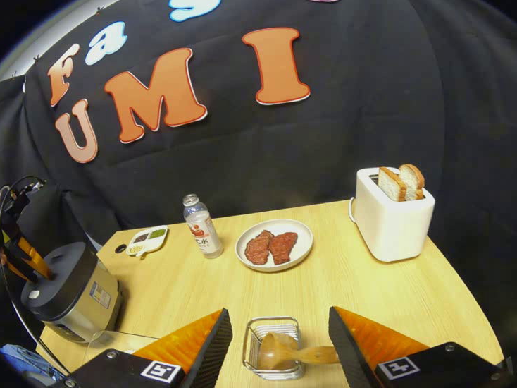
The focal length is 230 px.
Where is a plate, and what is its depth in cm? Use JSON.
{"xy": [279, 226], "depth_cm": 64.9}
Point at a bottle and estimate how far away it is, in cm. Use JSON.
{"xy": [198, 216], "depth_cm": 52.6}
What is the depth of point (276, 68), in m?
0.526
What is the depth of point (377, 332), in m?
0.098
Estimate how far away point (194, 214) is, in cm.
52.3
